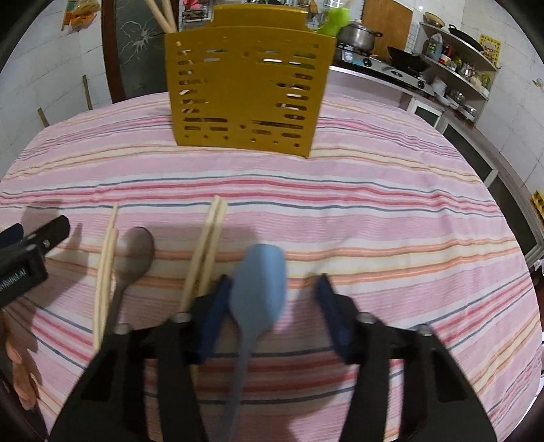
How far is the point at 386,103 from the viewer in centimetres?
94.5

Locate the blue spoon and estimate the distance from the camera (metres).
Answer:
[259,289], 0.116 metres

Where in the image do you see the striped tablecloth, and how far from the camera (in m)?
(390, 217), 0.166 m

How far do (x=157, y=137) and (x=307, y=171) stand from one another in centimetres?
18.2

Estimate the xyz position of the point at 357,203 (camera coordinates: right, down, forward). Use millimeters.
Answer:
(74, -17, 172)

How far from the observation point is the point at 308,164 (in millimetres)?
199

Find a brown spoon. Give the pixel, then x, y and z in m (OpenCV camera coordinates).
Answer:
(133, 255), at (-0.097, 0.022, 0.121)

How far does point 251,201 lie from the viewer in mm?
161

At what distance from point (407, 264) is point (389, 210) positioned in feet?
0.182

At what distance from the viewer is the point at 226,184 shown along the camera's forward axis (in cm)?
16.9

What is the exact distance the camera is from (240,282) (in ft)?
0.385

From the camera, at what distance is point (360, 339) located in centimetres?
6.8

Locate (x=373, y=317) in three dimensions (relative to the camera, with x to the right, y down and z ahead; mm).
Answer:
(43, 40, 75)

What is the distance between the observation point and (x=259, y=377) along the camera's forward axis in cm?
9.0

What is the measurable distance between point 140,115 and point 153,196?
0.670 feet

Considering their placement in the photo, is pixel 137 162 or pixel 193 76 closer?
pixel 193 76

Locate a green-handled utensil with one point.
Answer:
(335, 18)

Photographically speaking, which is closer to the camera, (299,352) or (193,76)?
(299,352)

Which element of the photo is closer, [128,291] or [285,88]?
[128,291]

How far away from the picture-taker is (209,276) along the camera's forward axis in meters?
0.123

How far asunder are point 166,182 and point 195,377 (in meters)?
0.155

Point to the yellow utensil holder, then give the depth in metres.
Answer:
(248, 88), 0.160 metres
